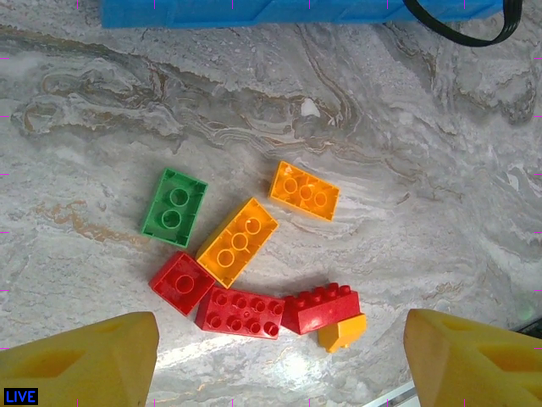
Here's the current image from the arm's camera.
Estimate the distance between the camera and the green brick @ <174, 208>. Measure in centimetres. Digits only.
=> 23
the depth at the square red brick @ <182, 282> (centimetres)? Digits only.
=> 23
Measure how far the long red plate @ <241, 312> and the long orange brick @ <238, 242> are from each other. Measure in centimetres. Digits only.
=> 5
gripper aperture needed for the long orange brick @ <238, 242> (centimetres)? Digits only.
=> 3
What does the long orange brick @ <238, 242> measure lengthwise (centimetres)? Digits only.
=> 6
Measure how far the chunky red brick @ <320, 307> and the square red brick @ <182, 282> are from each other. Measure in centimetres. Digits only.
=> 11
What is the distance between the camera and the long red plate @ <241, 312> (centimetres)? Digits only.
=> 25
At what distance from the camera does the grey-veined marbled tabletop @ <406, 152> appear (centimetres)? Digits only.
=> 37
